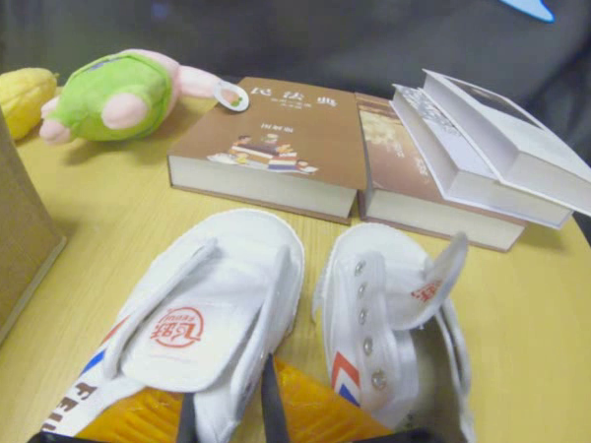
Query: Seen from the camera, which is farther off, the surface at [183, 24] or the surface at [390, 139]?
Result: the surface at [183, 24]
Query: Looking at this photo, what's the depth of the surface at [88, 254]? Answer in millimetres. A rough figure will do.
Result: I'd say 213 mm.
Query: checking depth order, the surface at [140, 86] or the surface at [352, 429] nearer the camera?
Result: The surface at [352, 429] is the nearer one.
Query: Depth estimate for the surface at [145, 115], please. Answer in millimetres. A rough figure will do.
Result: Estimated at 270 mm.
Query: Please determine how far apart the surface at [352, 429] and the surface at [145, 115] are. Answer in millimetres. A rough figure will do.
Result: 314 mm or so.
